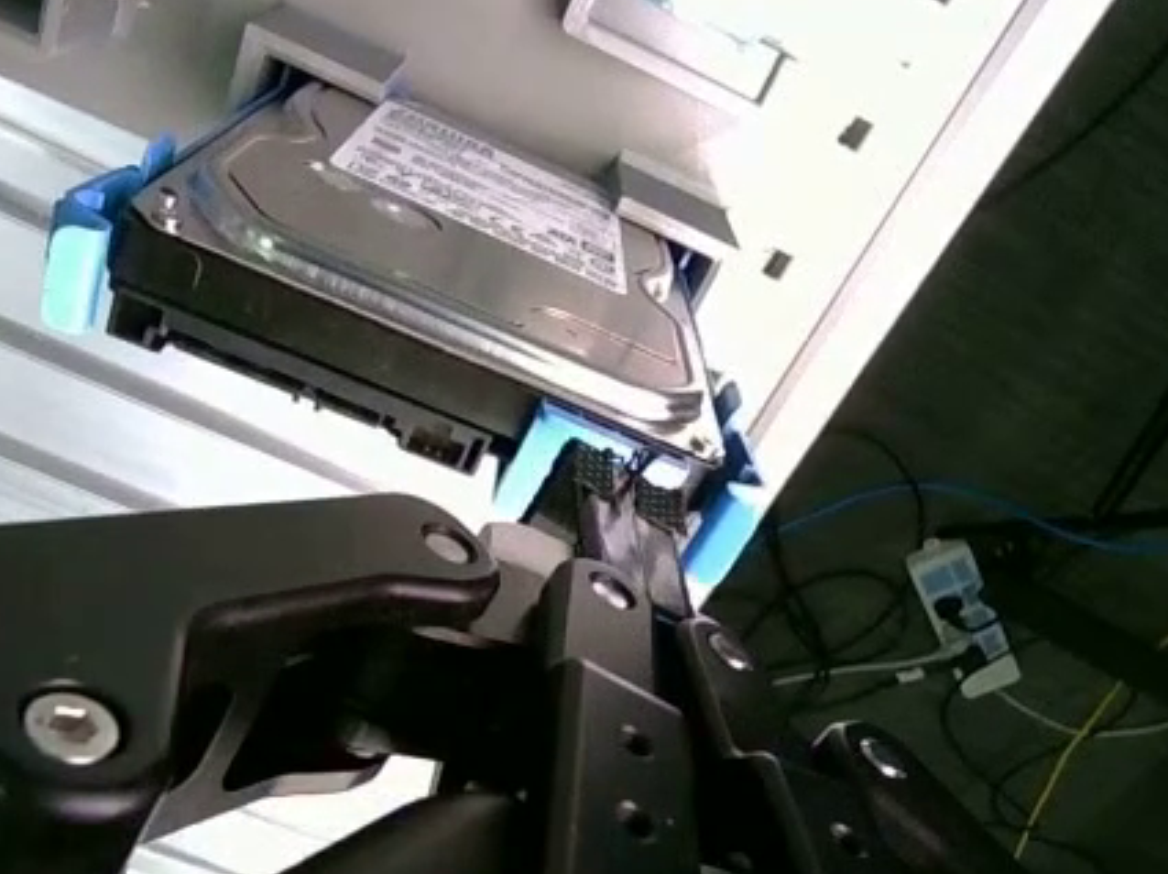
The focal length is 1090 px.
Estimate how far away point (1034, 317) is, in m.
1.130
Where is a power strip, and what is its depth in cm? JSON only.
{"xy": [944, 570], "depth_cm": 128.9}
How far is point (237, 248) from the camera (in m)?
0.162
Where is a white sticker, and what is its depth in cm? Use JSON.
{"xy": [419, 158], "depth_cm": 22.7}
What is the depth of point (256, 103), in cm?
23.3
